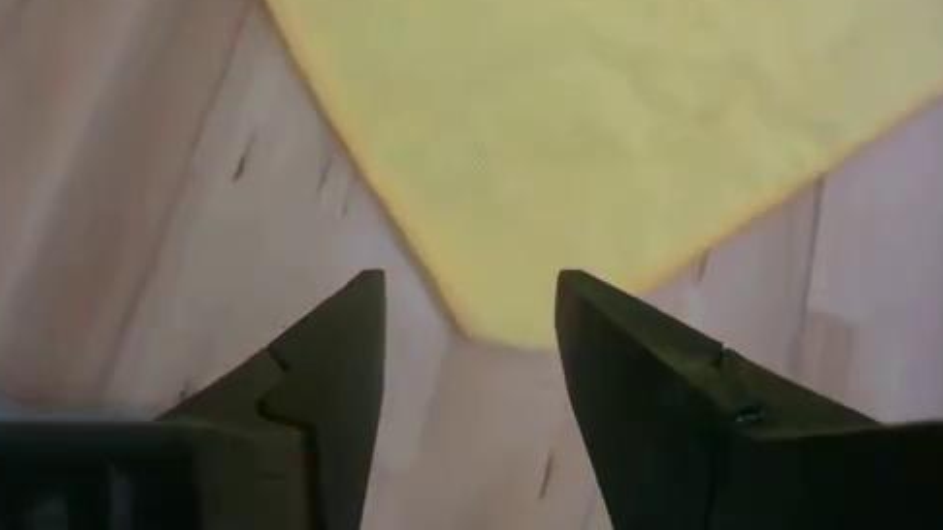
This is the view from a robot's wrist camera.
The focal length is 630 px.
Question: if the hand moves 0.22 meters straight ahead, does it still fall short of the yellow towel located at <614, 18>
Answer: no

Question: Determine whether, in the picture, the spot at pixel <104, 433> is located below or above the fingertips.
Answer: below

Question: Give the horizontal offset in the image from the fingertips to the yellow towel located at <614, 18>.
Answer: 67 millimeters to the right

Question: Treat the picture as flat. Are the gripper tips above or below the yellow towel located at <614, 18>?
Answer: below

